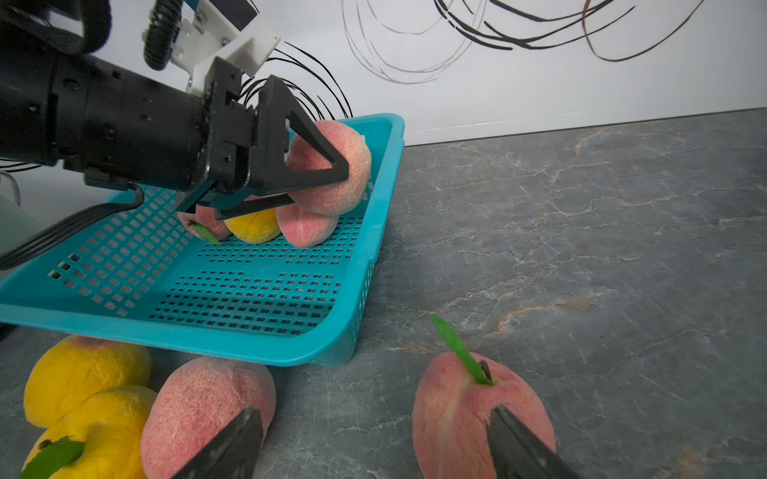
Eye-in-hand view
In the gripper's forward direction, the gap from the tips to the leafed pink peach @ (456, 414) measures 0.02m.
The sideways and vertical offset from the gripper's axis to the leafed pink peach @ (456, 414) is 0.04m to the right and 0.05m down.
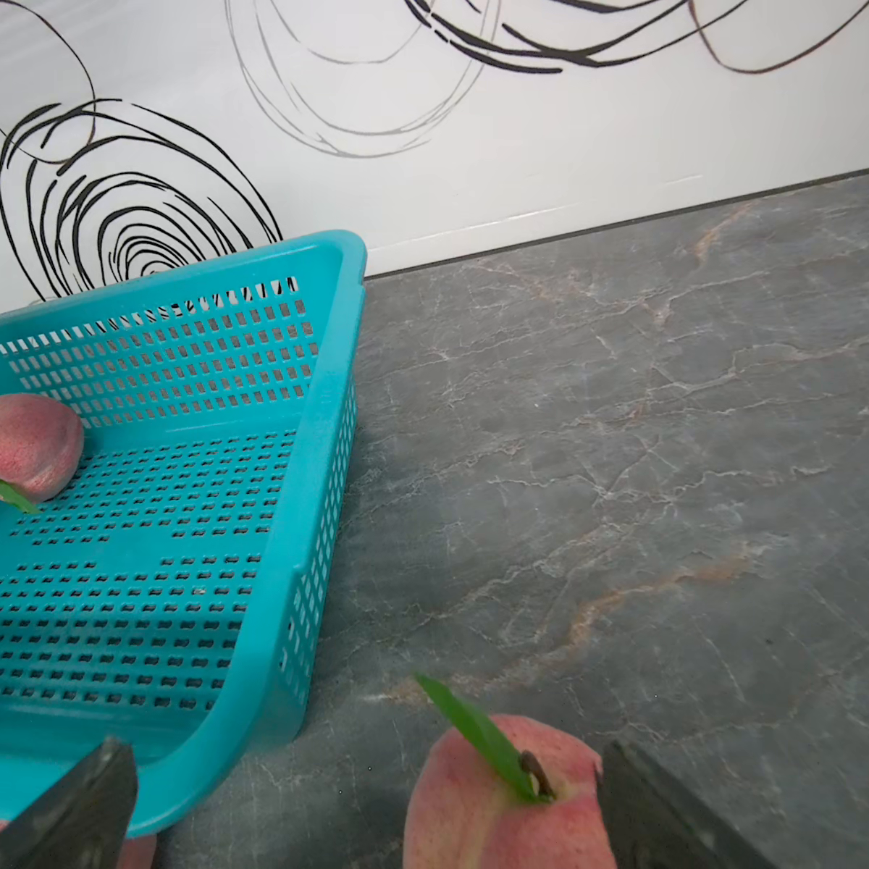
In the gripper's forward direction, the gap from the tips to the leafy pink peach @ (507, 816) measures 0.01m.
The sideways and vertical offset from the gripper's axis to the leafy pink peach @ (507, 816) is 0.04m to the right and 0.05m down.
